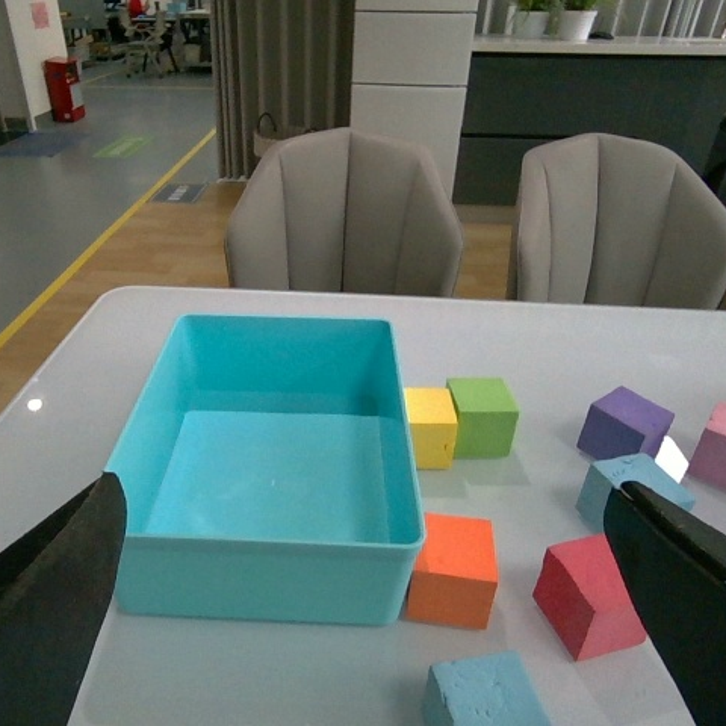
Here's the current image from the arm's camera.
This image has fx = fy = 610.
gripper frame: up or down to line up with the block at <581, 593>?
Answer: down
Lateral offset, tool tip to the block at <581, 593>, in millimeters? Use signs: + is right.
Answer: +181
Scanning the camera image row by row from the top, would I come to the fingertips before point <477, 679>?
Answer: yes
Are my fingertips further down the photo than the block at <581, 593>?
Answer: no
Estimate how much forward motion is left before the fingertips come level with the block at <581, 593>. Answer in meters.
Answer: 0.202
